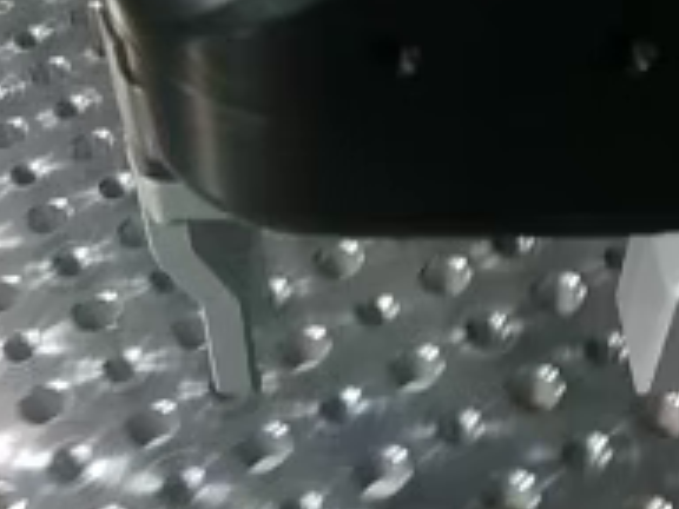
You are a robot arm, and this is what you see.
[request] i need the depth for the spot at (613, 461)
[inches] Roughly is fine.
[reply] 6 inches
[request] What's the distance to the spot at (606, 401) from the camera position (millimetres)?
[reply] 169 millimetres
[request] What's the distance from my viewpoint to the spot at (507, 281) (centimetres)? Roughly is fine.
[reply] 19 centimetres
